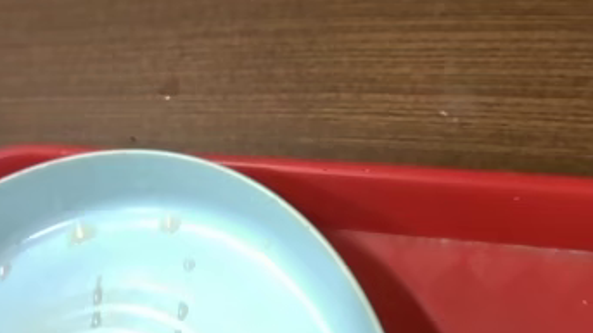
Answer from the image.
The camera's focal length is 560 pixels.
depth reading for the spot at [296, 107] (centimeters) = 19
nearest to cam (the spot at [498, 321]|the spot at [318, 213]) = spot at [498, 321]
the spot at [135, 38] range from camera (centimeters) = 24
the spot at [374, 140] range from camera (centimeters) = 18
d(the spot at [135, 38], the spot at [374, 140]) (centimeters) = 11
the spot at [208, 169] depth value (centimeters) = 17
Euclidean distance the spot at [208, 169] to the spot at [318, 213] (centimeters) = 3
